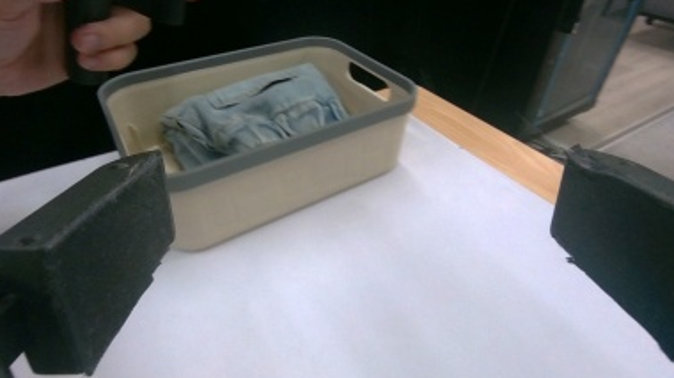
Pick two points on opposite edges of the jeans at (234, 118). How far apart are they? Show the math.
Real span ~ 18.0 cm
Opposite edges: (167, 139), (332, 89)
Span in the image = sqrt((332 - 167)**2 + (139 - 89)**2) = 172 px
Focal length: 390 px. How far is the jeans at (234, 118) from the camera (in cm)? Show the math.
Depth = focal length * real span / span in the image = 390 * 18.0 / 172 = 40.8 cm
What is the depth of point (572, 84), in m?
1.606
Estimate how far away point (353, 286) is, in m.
0.302
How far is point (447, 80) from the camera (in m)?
1.393
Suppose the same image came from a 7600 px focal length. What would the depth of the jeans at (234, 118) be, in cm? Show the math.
Depth = focal length * real span / span in the image = 7600 * 18.0 / 172 = 795.3 cm
